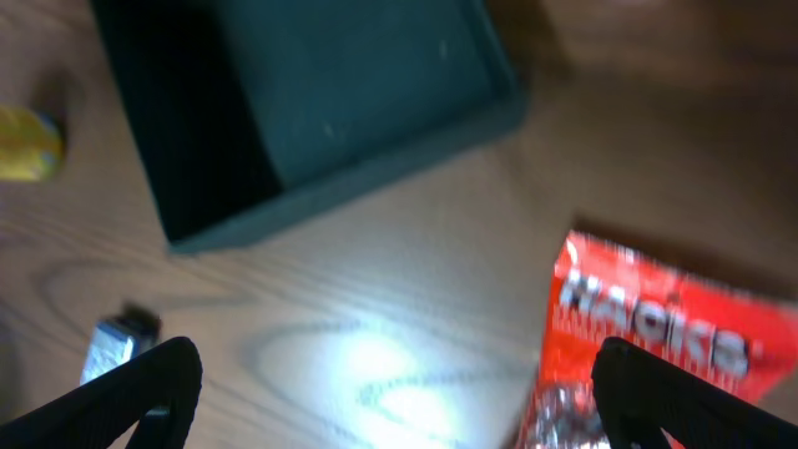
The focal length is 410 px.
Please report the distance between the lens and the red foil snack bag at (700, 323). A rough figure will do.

8 inches

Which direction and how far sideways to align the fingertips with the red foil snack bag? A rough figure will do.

right: 6 inches

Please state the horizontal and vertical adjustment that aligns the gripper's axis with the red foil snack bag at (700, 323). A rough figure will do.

right: 6 inches and down: 2 inches

